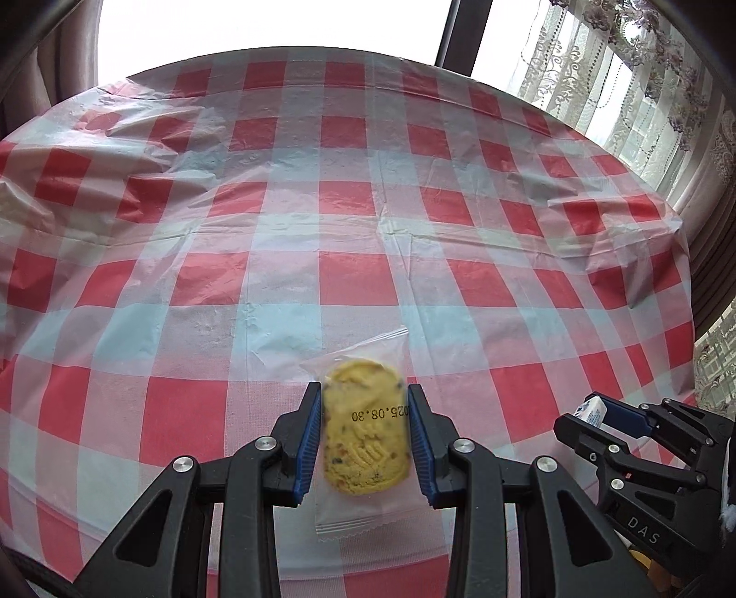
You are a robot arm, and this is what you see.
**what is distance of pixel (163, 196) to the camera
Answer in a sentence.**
The depth is 22.8 cm.

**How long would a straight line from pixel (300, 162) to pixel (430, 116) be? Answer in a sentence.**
That's roughly 19.8 cm.

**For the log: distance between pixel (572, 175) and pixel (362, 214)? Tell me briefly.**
About 35.2 cm.

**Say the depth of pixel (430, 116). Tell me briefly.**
Close to 31.4 cm.

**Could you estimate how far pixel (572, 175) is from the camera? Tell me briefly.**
Maybe 31.1 cm.

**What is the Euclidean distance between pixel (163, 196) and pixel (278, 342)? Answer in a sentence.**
My estimate is 22.5 cm.

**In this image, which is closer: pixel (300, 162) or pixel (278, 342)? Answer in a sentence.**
I'd say pixel (278, 342).

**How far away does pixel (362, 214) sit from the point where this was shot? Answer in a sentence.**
It's roughly 26.0 cm from the lens.

